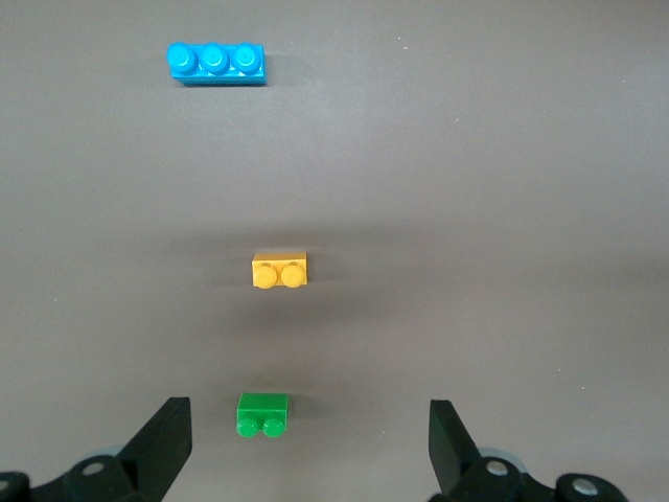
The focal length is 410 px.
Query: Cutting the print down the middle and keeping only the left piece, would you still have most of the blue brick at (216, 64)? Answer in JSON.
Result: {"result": "yes"}
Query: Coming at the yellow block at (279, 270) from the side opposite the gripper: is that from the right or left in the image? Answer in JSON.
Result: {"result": "left"}
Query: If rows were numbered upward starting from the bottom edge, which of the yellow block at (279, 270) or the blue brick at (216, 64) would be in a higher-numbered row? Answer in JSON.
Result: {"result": "the blue brick"}
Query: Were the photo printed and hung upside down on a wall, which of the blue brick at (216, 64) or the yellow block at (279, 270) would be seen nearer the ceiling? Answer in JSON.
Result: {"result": "the yellow block"}
